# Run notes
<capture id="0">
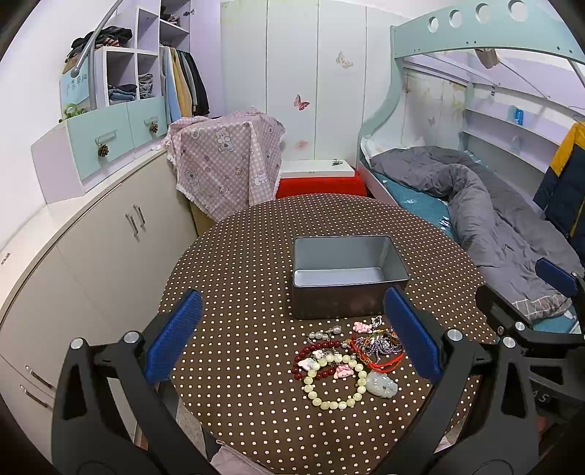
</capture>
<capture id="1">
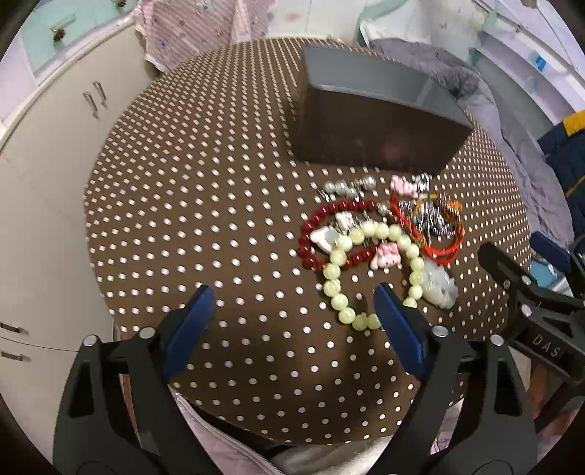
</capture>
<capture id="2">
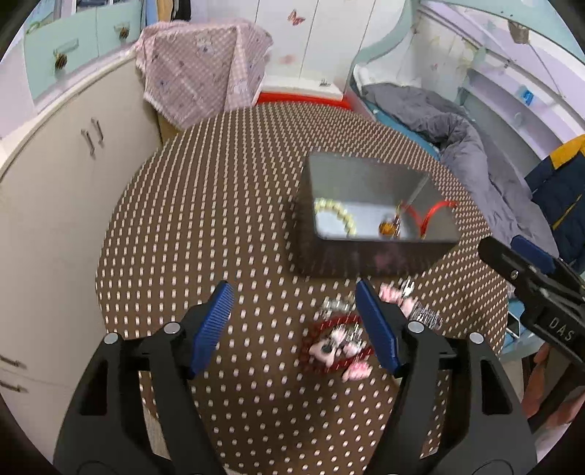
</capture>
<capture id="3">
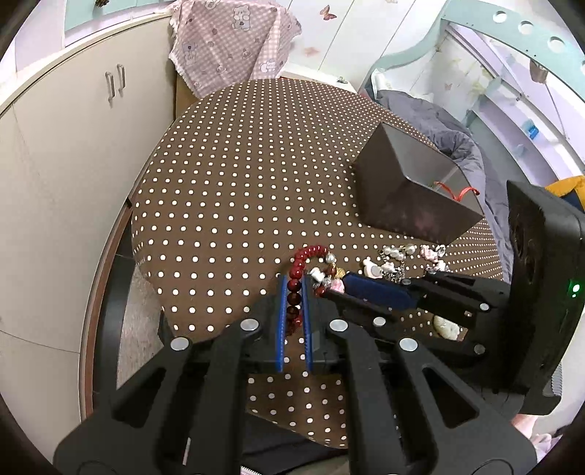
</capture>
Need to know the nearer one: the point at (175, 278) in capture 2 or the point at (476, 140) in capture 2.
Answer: The point at (175, 278) in capture 2.
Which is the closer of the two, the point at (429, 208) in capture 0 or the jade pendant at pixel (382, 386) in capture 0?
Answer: The jade pendant at pixel (382, 386) in capture 0.
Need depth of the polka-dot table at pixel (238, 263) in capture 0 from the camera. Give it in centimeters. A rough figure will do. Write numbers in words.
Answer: Thirty-seven centimetres.
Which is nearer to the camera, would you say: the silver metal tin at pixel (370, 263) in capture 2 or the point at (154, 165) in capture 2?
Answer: The silver metal tin at pixel (370, 263) in capture 2.
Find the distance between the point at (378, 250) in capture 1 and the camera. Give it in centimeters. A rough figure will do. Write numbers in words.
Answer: Fourteen centimetres.
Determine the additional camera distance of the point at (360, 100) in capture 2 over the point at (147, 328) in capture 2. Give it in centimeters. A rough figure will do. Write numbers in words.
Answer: One hundred fifteen centimetres.
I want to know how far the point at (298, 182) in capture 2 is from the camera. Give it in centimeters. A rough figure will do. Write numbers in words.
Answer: Twenty-seven centimetres.
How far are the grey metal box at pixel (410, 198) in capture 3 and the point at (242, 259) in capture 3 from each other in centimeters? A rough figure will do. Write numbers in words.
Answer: Fifteen centimetres.
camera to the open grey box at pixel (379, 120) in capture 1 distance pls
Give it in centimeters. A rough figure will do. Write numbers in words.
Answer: Thirteen centimetres.
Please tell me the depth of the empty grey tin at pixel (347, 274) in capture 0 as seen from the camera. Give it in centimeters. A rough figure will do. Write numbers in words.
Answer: Thirty-four centimetres.
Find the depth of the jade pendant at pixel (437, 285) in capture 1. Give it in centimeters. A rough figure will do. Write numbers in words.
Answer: Thirteen centimetres.
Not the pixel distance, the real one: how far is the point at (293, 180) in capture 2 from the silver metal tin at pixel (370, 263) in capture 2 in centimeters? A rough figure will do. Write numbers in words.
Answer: Fourteen centimetres.
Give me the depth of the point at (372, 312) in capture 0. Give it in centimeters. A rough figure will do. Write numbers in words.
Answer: Twenty-seven centimetres.
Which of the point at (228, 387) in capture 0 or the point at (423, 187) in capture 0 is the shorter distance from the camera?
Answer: The point at (228, 387) in capture 0.
